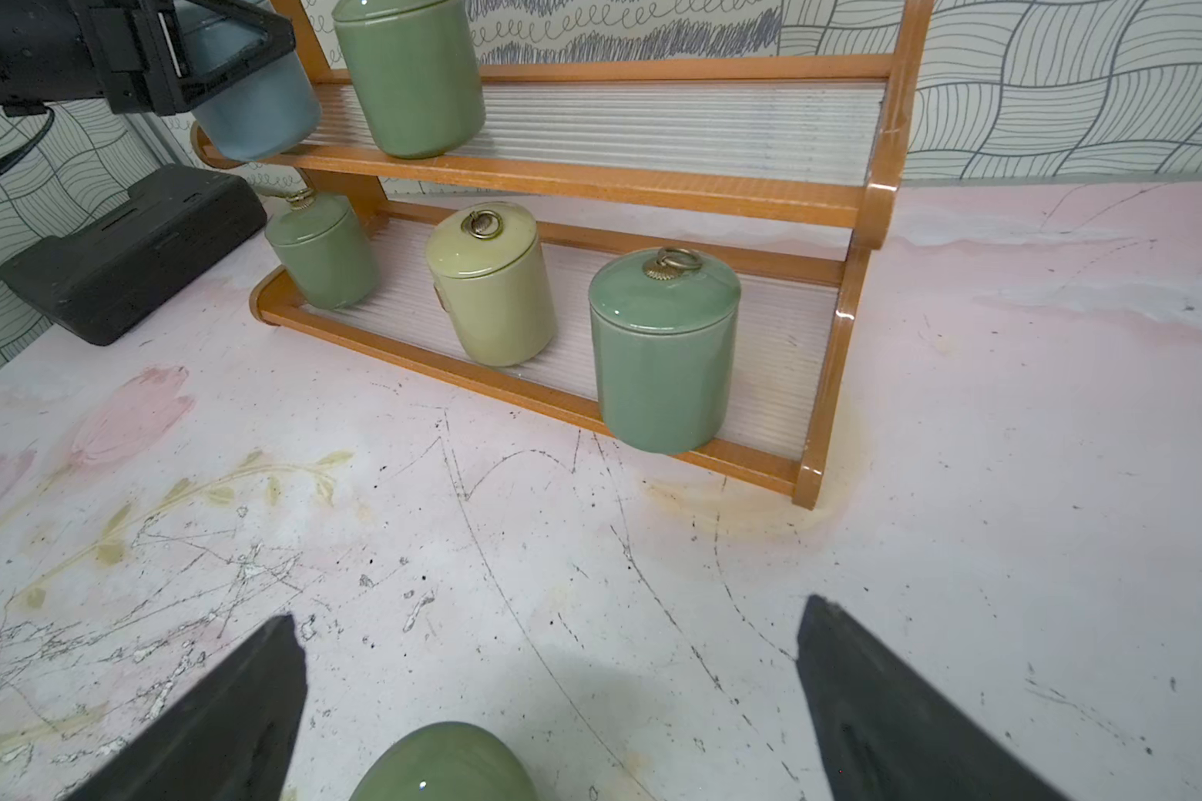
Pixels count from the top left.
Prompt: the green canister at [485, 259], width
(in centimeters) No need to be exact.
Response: 7 centimeters.

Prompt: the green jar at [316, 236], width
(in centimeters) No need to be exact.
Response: 7 centimeters.

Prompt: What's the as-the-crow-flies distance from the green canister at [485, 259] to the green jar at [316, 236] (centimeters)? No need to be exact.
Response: 18 centimeters.

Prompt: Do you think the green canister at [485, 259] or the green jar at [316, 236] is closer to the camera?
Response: The green canister.

